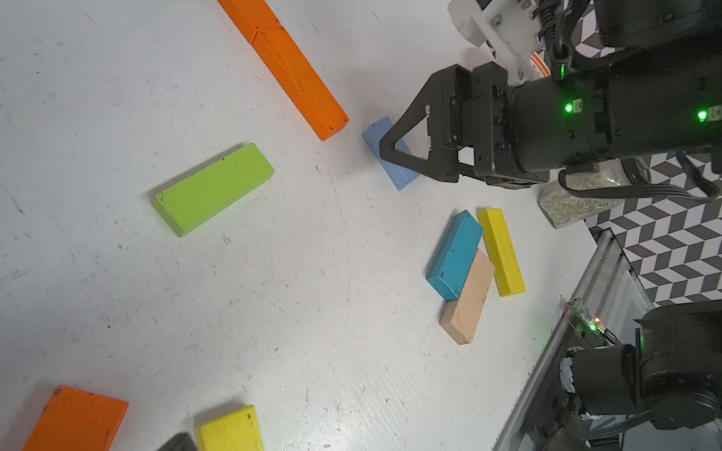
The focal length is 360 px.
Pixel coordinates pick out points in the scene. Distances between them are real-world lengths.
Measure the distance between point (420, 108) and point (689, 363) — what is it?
10.51 inches

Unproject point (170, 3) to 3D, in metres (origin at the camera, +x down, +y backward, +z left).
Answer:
(-0.150, -0.265, 0.138)

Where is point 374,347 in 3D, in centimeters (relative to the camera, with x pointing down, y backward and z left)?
(8.6, -26.7, -1.0)

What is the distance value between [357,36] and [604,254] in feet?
1.49

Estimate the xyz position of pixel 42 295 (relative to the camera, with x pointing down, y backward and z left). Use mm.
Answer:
(31, -169, 151)

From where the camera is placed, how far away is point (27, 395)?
155 millimetres

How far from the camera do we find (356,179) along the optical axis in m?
0.31

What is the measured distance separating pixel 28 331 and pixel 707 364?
1.371ft

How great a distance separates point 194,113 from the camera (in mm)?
247

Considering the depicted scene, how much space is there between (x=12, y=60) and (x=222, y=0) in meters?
0.15

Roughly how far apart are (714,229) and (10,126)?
2.434ft

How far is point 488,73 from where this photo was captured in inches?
9.19

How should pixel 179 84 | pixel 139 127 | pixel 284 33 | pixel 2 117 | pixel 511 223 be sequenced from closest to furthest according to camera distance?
1. pixel 2 117
2. pixel 139 127
3. pixel 179 84
4. pixel 284 33
5. pixel 511 223

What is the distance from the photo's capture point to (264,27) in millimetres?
290

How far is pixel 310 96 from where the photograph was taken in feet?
0.97

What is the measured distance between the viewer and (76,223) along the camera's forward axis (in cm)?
18.6

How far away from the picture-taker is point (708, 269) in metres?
0.53

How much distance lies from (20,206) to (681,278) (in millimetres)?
751

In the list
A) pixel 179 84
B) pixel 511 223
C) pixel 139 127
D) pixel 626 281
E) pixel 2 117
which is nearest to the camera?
pixel 2 117

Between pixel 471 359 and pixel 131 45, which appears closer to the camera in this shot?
pixel 131 45

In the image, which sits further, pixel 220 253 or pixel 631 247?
pixel 631 247

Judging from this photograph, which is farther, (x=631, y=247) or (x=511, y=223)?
(x=631, y=247)

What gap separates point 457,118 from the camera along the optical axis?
9.48 inches
